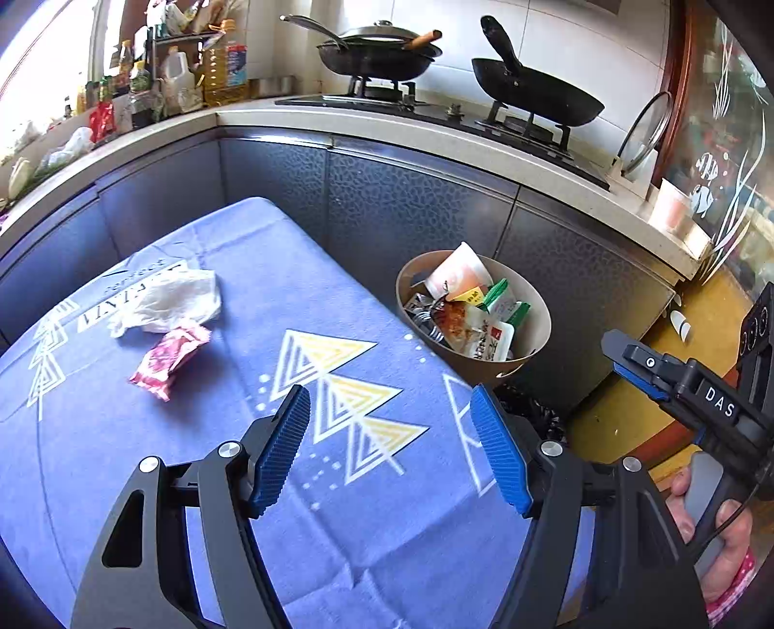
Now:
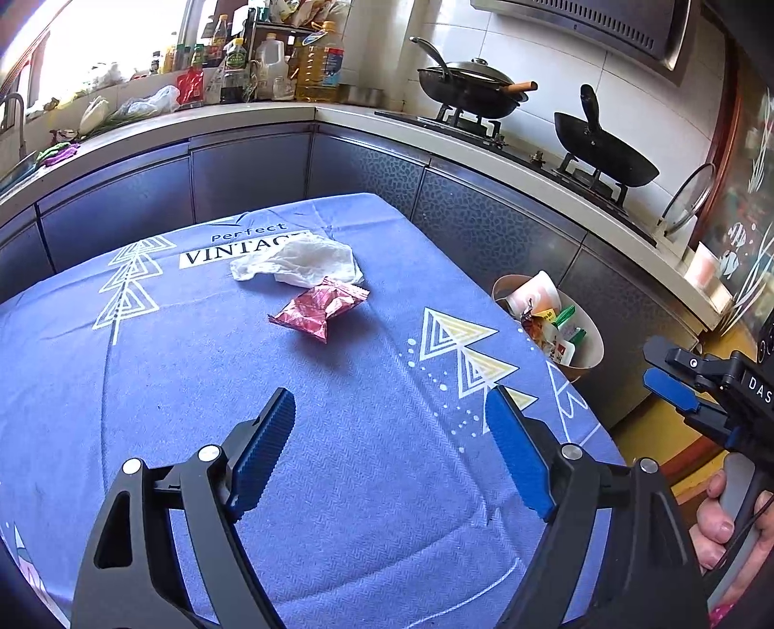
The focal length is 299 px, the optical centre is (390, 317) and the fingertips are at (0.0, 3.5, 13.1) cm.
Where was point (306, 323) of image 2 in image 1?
[151, 382]
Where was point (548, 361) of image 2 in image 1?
[448, 372]
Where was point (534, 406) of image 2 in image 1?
[423, 439]
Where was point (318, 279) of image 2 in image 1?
[178, 320]
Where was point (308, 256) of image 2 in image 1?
[168, 297]
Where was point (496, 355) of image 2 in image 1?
[371, 378]
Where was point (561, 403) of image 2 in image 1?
[465, 429]
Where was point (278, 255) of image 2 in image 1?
[142, 304]
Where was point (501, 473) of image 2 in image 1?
[372, 529]
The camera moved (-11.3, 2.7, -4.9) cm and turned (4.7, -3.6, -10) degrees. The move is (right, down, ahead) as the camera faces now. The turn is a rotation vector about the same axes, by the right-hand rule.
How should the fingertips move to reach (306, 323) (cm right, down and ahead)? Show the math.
In image 1: (151, 382)
Lens distortion: too large to triangulate
Depth ≈ 23.1 cm
Right of the camera ≈ -6.7 cm
Down from the camera ≈ 0.5 cm
Offset = (right, down, depth) - fingertips = (-6.7, 0.5, 23.1) - (0.0, 3.5, 13.1) = (-6.7, -3.0, 10.0) cm
If I closed now, would that point be between the fingertips? no
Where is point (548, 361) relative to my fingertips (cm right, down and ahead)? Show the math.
In image 1: (448, 372)
Lens distortion: too large to triangulate
Depth ≈ 27.3 cm
Right of the camera ≈ 16.3 cm
Down from the camera ≈ 4.5 cm
Offset = (right, down, depth) - fingertips = (16.3, 4.5, 27.3) - (0.0, 3.5, 13.1) = (16.3, 1.0, 14.2) cm
If I closed now, would that point be between the fingertips? no
